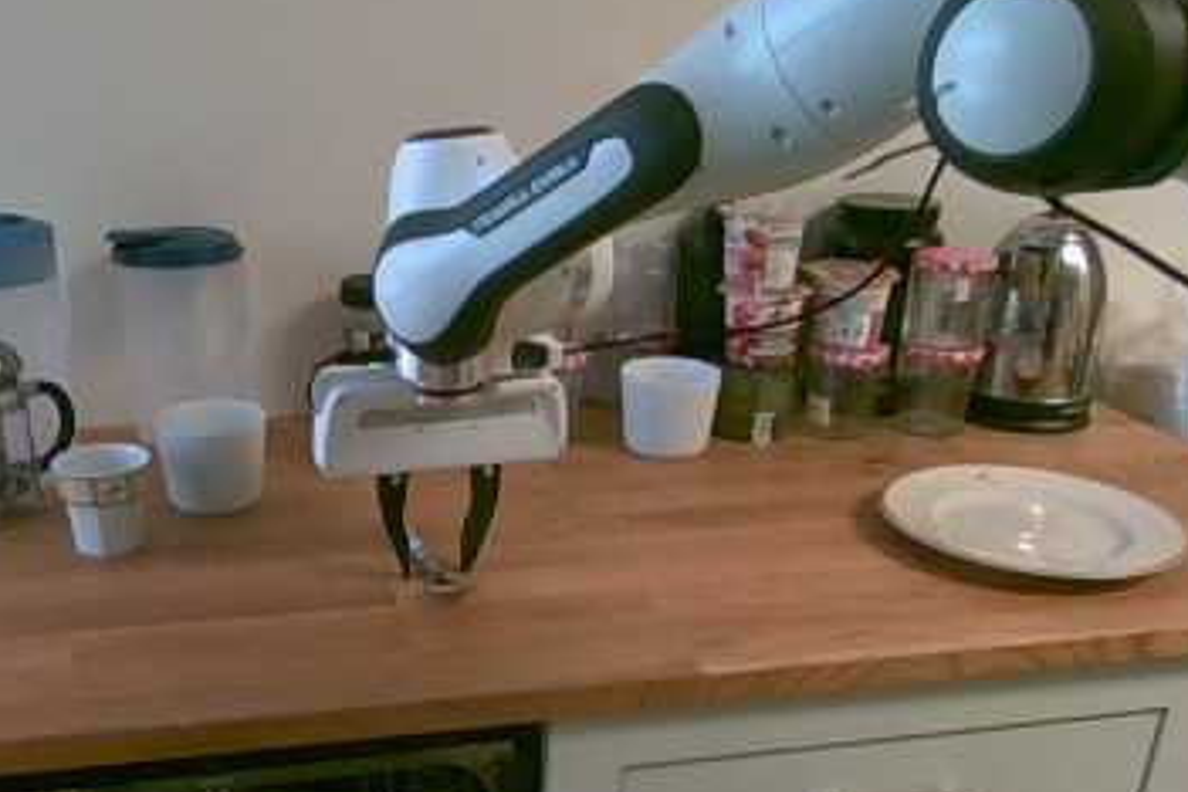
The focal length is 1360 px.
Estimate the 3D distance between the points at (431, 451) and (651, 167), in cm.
35.6
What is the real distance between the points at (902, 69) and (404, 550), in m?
0.541
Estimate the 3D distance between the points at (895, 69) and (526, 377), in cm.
40.5
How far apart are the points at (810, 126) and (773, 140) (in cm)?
2.0
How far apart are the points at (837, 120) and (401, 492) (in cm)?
46.4
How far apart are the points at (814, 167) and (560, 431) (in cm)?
35.8
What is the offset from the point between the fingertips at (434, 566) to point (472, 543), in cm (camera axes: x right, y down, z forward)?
3.0, -1.9, -1.4
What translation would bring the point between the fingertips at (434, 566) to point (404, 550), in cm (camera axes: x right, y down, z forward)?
-2.5, -1.3, -2.7
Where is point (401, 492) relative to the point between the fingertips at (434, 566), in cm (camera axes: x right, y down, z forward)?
-2.7, -5.8, -5.2
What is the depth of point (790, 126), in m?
0.718
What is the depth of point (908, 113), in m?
0.698
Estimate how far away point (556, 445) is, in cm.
107.5
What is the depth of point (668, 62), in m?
0.745
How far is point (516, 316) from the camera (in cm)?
87.4
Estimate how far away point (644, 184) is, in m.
0.744
